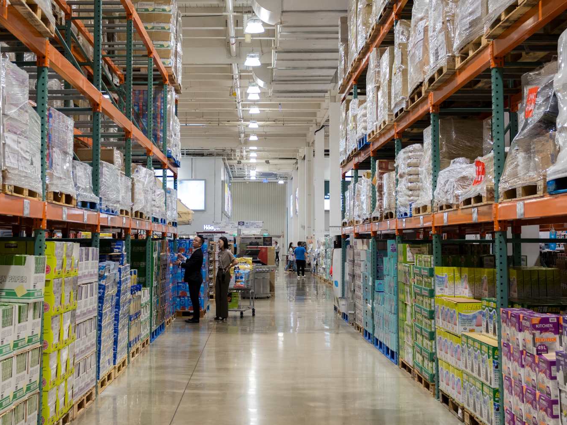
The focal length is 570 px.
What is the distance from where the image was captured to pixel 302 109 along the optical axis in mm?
24320

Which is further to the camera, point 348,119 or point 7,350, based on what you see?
point 348,119

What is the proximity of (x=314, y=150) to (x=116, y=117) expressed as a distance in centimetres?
2144

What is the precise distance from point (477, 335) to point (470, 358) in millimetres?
222

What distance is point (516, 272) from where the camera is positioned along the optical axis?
551 centimetres

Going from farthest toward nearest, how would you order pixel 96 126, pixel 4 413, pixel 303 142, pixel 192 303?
pixel 303 142
pixel 192 303
pixel 96 126
pixel 4 413

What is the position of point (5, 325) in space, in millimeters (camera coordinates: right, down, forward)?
(-1876, 763, 3731)

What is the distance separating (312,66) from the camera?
16.6 m

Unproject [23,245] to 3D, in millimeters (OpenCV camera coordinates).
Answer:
(-2094, 269, 4461)

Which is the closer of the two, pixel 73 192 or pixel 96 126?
pixel 73 192

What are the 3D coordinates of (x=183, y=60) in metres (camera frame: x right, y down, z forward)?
(-3.05, -4.63, 17.27)

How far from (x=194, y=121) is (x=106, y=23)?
17939mm

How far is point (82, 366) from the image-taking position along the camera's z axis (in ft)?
18.3

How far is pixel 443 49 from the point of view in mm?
5951

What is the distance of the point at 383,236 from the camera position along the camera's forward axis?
39.3 feet

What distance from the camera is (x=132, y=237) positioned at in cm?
1148

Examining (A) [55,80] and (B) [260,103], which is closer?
(A) [55,80]

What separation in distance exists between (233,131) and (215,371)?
2260 cm

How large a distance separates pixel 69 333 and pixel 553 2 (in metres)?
4.68

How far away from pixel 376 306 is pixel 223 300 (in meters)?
4.18

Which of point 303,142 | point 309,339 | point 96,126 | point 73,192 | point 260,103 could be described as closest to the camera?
point 73,192

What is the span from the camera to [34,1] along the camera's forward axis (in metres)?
4.06

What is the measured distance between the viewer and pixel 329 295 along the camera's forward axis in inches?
762
